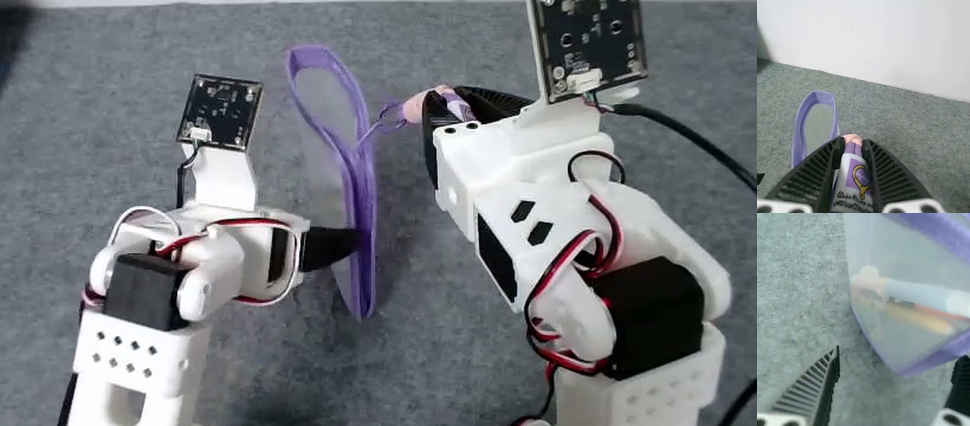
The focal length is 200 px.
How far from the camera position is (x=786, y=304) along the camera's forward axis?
0.278m

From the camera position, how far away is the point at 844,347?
0.898 feet

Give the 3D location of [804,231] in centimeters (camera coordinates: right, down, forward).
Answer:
(-9.0, -13.4, 30.4)

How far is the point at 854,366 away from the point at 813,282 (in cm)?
13.3

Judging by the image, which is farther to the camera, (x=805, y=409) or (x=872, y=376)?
(x=872, y=376)

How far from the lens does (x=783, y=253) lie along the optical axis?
293 millimetres

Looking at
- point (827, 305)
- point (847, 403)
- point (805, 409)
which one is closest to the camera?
point (805, 409)

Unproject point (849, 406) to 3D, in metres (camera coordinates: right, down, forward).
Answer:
(-0.018, 0.113, 0.259)

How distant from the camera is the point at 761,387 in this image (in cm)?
25.3

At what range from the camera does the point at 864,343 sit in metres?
0.277

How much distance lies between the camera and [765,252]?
290 millimetres

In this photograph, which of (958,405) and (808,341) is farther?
(808,341)

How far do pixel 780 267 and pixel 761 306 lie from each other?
62 millimetres

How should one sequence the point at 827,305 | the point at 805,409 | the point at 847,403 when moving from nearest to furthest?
1. the point at 805,409
2. the point at 847,403
3. the point at 827,305

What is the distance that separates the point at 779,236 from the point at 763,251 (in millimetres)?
32

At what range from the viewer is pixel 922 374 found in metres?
0.275

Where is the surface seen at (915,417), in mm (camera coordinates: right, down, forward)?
(67, 127, 264)

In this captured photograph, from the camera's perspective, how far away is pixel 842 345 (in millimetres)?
274

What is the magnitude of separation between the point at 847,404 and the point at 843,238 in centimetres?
23.9

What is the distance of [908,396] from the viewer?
268 mm

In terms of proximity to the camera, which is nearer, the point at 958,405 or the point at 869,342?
the point at 958,405

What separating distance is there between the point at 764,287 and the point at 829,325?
0.351 feet

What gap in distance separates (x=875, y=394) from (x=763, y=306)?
193 mm
